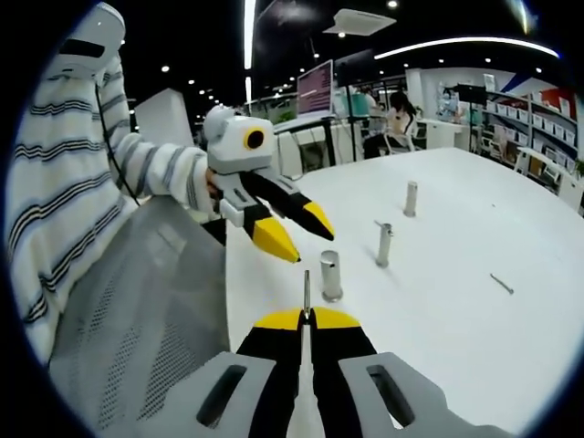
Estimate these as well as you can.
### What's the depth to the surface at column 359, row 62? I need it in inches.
52.4 inches

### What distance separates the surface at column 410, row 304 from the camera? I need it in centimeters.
18.2 centimeters

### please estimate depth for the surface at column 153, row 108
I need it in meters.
2.624 meters

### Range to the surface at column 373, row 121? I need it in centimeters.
210.2 centimeters

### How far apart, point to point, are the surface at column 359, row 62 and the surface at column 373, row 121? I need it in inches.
35.0 inches

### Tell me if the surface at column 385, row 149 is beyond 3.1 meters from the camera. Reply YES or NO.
NO

